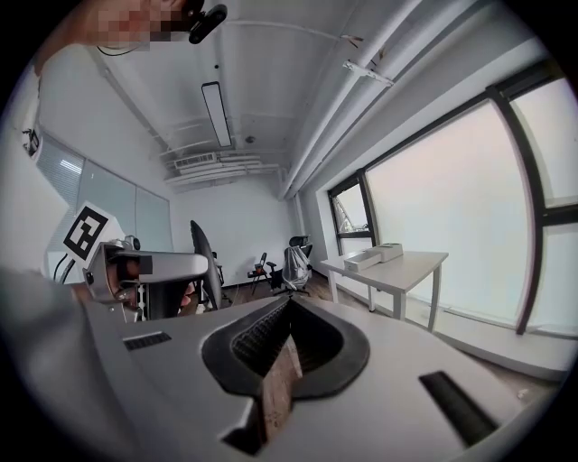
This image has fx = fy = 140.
Relative to the camera, the point at column 271, row 254 sits at a depth of 3.25 m.
In camera coordinates, the point at column 402, row 157 has a depth of 1.09 m.
Depth comparison of the point at column 231, row 300 and the point at column 219, row 113: the farther is the point at column 231, row 300.
